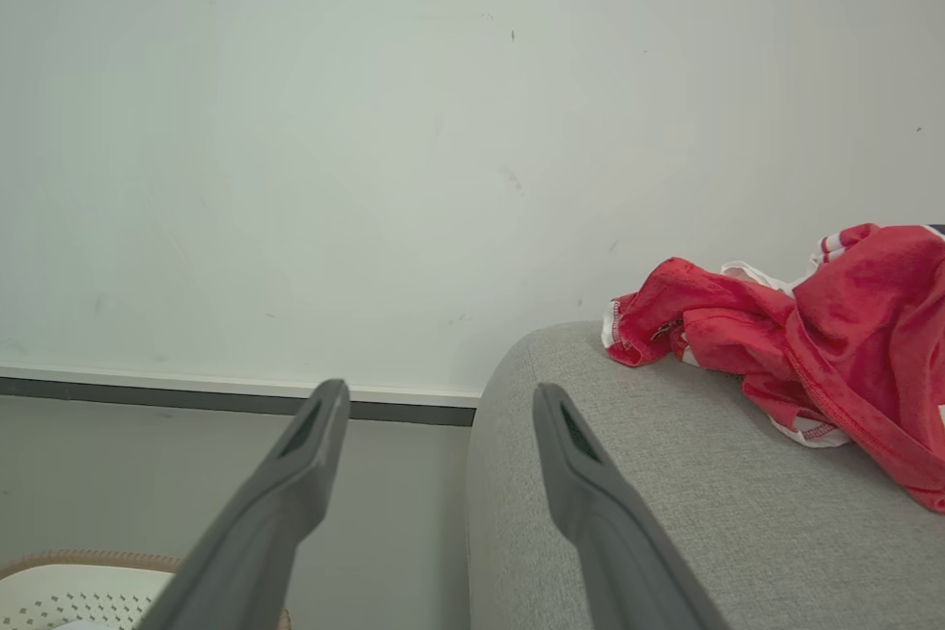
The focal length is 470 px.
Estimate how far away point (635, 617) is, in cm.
6.1
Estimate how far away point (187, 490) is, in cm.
69.4
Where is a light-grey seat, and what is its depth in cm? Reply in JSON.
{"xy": [859, 584], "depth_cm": 21.4}
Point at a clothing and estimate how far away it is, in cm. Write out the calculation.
Pixel: (877, 348)
Endpoints: (804, 442), (906, 226)
Span in the image = sqrt((906 - 804)^2 + (442 - 226)^2) = 239 px
Actual span: about 13.7 cm
Depth = focal length * actual span / span in the image = 470 * 13.7 / 239 = 26.9 cm
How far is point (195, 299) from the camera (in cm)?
74.3
